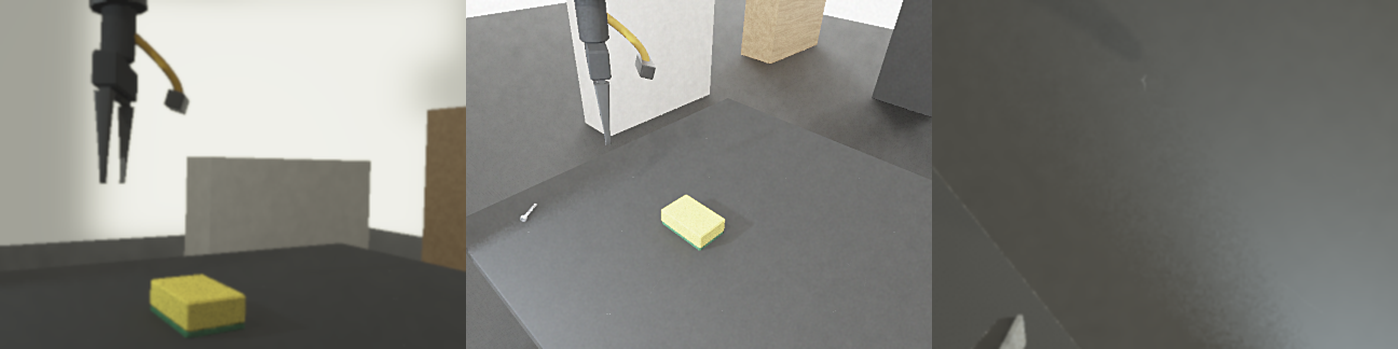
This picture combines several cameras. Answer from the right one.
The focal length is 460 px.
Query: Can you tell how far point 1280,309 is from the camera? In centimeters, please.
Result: I'd estimate 27.5 centimeters.
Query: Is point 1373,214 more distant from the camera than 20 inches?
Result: no
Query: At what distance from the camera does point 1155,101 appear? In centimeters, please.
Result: 23.1 centimeters, roughly.
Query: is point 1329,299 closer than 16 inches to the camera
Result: yes
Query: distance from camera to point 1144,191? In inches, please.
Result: Approximately 9.8 inches.
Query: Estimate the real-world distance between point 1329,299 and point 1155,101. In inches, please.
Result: Looks like 6.1 inches.
